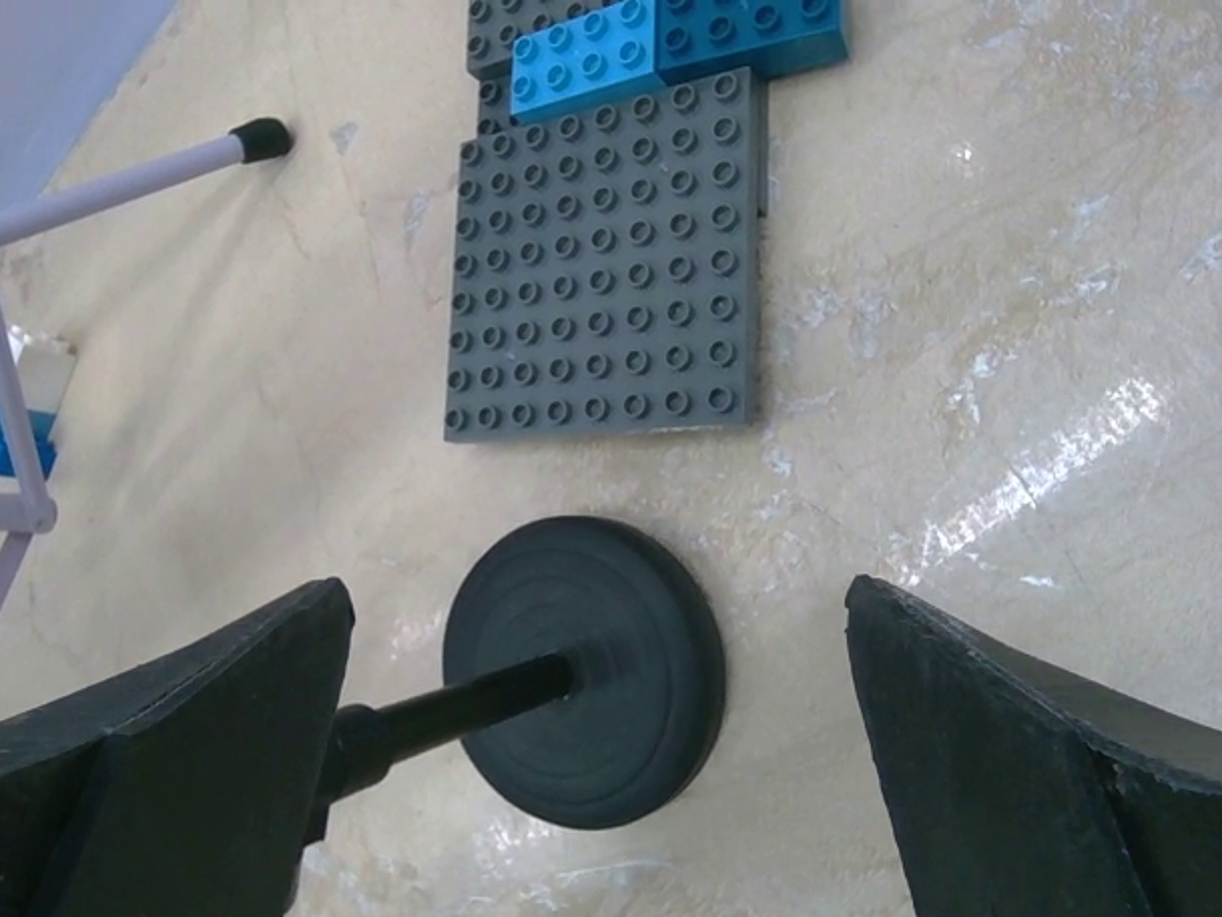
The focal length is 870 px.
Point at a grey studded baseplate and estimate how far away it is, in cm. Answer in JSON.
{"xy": [604, 332], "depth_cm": 31.8}
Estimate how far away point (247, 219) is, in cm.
45.8
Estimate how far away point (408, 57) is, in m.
0.412
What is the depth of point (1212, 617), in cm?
24.1
